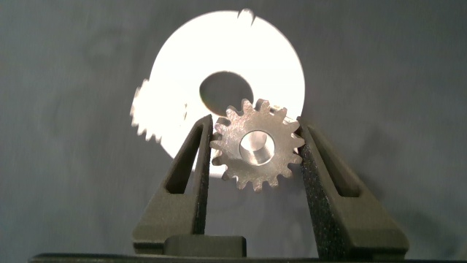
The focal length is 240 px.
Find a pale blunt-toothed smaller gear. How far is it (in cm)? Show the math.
Position in the image: (249, 145)
Edges: (251, 181), (264, 100)
Apparent span = √((264 - 251)² + (181 - 100)²) = 82 px
True span ≈ 3.7 cm
Distance from the camera = focal length · true span / apparent span = 240 · 3.7 / 82 = 10.8 cm
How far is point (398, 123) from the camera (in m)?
0.228
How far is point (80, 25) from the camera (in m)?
0.215
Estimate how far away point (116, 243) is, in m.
0.219
